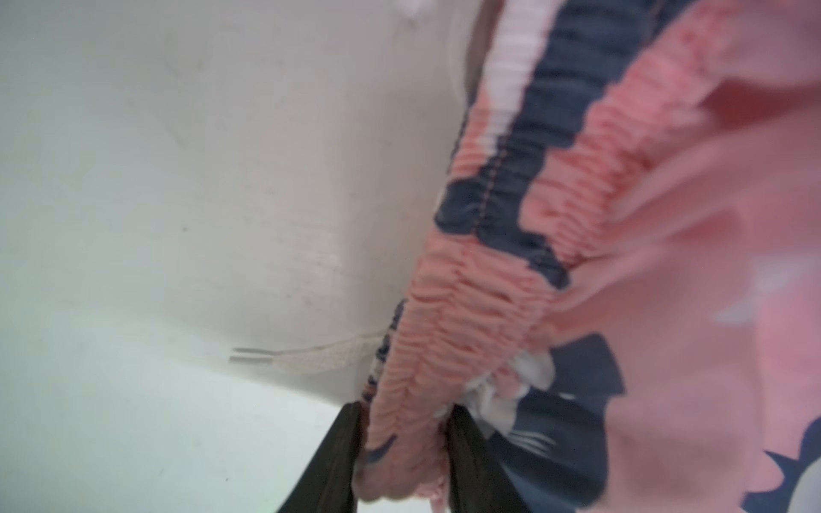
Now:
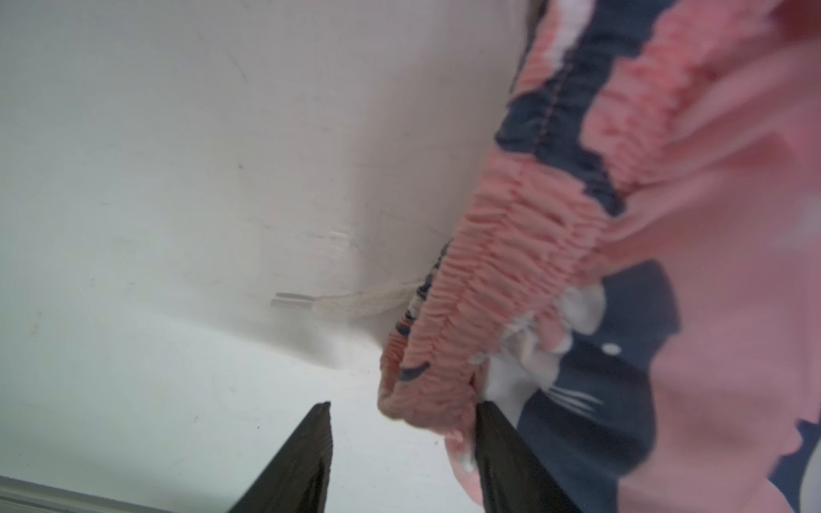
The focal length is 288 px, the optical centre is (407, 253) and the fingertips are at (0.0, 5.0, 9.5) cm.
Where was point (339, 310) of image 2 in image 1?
[301, 365]
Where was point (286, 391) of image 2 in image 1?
[258, 444]
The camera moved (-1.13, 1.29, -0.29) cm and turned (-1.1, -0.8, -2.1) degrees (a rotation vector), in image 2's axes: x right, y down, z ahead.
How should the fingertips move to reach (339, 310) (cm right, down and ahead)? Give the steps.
Match in image 1: (301, 365)
Lens distortion: small
With the camera's turn undone = (301, 365) rotated by (1.1, 0.8, 2.1) degrees = (302, 354)
Disparity in y = 354 - 310 = 44 px
Pixels from centre = 354 - 253 = 101 px
Depth = (focal length × move down - pixels from centre × move ahead) / disparity = (288 × 1.29 - 101 × (-0.29)) / 44 = (371.52 - (-29.29)) / 44 = 400.81 / 44 = 9.1 cm
Right of the camera = (x - centre x) × depth / focal length = (339 - 407) × 9.1 / 288 = -2.1 cm
Down from the camera = (y - centre y) × depth / focal length = (310 - 253) × 9.1 / 288 = 1.8 cm
From the fingertips = (right, down, depth) - fingertips = (-2.1, 1.8, 9.1) - (0.0, 5.0, 9.5) = (-2.1, -3.2, -0.4) cm
Between the fingers? no
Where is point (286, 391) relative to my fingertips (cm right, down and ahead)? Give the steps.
Match in image 1: (258, 444)
Lens distortion: small
With the camera's turn undone = (258, 444) rotated by (1.1, 0.8, 2.1) degrees = (258, 429)
Disparity in y = 429 - 391 = 38 px
Pixels from centre = 429 - 253 = 176 px
Depth = (focal length × move down - pixels from centre × move ahead) / disparity = (288 × 1.29 - 176 × (-0.29)) / 38 = (371.52 - (-51.04)) / 38 = 422.56 / 38 = 11.1 cm
Right of the camera ≈ -4.7 cm
Down from the camera ≈ 5.0 cm
From the fingertips = (right, down, depth) - fingertips = (-4.7, 5.0, 11.1) - (0.0, 5.0, 9.5) = (-4.7, 0.0, 1.6) cm
Between the fingers? maybe
